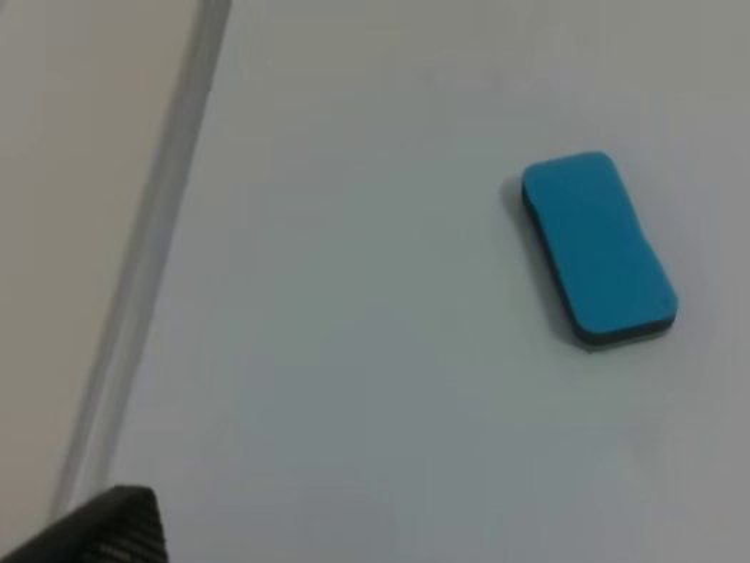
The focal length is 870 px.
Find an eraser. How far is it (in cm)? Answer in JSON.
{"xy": [597, 247], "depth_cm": 42.5}
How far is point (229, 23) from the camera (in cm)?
52.3
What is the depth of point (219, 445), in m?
0.380
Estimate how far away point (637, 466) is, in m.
0.375
